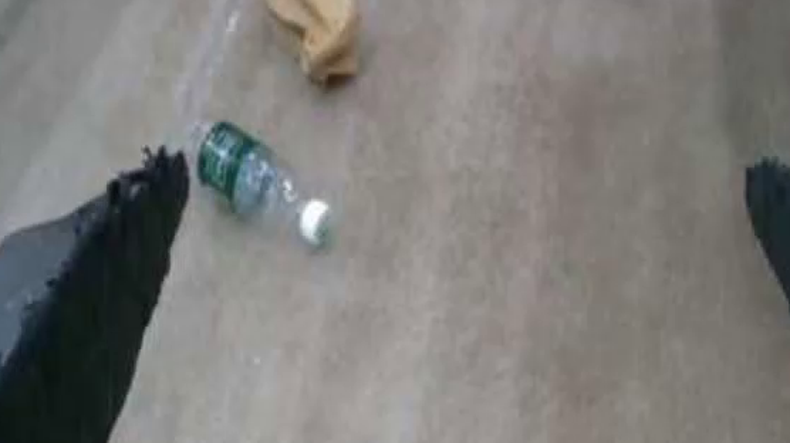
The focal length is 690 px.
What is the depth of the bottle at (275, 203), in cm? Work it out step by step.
Actual size ≈ 16.2 cm
Edge pixels: (197, 132), (323, 246)
Size in the image = √((323 − 197)² + (246 − 132)²) = 170 px
Distance = focal length × actual size / size in the image = 690 × 16.2 / 170 = 65.8 cm
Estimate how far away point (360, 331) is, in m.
0.652
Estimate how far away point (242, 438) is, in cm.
61.3
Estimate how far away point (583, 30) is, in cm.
81.3
